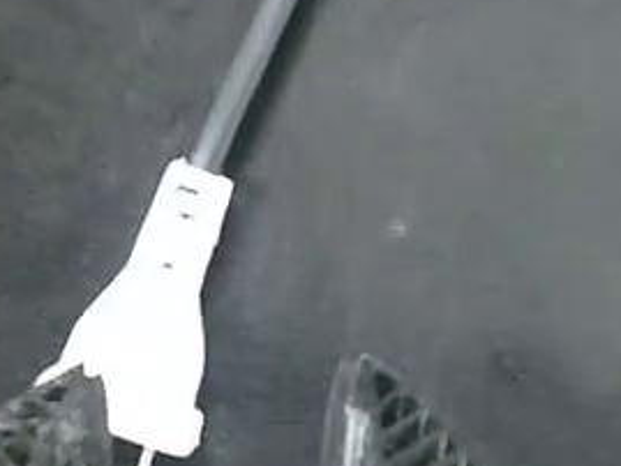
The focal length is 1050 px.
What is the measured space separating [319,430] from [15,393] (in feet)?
0.155

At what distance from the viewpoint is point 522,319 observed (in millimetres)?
161

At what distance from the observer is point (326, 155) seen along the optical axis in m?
0.160

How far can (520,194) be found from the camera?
161mm

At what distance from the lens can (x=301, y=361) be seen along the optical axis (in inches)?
6.29

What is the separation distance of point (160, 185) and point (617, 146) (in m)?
0.067

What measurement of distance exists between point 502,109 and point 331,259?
0.033 metres

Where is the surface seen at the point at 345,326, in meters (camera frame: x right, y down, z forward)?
(0.005, 0.014, 0.160)

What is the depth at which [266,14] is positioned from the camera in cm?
15.9

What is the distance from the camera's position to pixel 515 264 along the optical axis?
0.528 feet

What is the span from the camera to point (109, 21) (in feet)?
0.520

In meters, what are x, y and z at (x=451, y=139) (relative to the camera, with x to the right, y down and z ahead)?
(0.021, -0.014, 0.160)

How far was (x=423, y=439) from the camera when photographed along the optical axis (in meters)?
0.118

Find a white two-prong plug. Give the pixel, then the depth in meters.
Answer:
(160, 331), 0.147 meters

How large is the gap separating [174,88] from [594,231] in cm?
6.6
